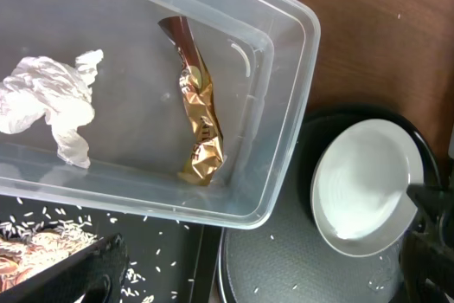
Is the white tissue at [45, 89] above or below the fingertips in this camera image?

above

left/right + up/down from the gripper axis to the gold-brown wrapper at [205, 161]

5.9 cm to the left / 6.2 cm down

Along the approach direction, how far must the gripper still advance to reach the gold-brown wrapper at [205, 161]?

17.2 cm

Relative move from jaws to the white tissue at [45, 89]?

16.6 cm to the left / 1.9 cm up / 13.7 cm forward

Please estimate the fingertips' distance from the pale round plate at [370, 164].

33.4 cm

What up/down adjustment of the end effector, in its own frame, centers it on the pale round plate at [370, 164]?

12.3 cm down

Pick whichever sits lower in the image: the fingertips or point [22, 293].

point [22, 293]

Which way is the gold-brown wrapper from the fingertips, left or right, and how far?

5.9 cm to the left

